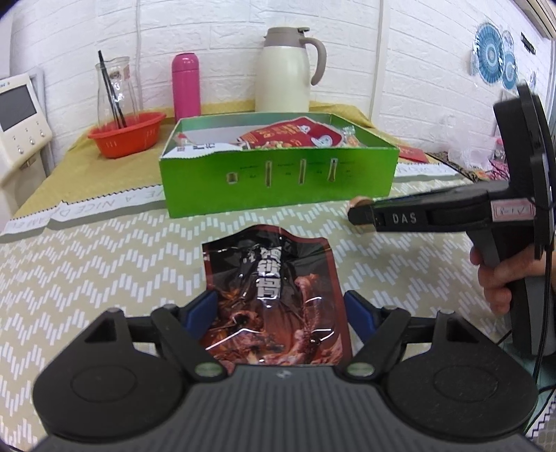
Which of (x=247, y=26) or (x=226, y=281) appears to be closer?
(x=226, y=281)

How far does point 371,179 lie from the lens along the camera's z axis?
0.31m

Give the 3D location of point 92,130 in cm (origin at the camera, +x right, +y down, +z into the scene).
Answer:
(-42.7, -22.1, 42.0)

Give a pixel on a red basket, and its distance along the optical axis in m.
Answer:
(127, 134), 0.407 m

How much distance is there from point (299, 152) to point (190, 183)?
0.12 metres

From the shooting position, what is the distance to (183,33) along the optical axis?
45.6 cm

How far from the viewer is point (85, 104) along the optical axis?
0.46 metres

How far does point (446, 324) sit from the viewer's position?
0.251ft

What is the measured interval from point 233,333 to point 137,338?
63 mm

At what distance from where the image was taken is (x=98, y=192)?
31.6 centimetres

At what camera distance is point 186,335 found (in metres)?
0.07

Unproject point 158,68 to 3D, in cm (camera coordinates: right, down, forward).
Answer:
(-31.5, -40.2, 49.1)

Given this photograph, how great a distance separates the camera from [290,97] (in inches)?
20.99

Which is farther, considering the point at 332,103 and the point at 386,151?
the point at 332,103

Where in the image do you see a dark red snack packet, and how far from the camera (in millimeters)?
(275, 296), 150 millimeters

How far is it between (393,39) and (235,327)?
0.89 metres

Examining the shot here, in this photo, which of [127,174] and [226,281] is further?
[127,174]

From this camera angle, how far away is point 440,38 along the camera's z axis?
62.2 cm

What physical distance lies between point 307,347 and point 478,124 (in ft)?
4.37
